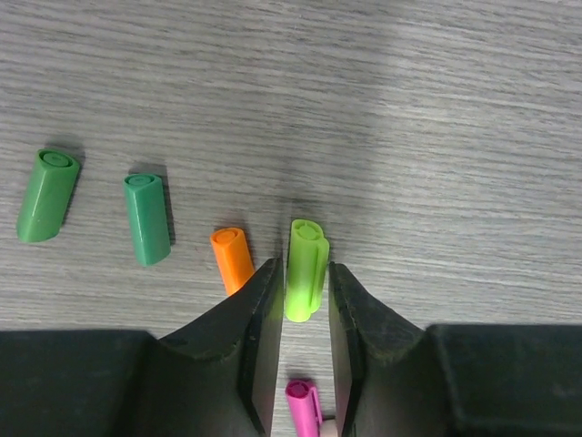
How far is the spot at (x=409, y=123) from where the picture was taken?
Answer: ~12.6cm
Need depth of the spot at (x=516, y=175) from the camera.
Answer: ~13.7cm
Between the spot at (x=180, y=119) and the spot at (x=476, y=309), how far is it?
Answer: ~14.4cm
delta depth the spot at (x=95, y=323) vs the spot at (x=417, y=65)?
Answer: ~5.0cm
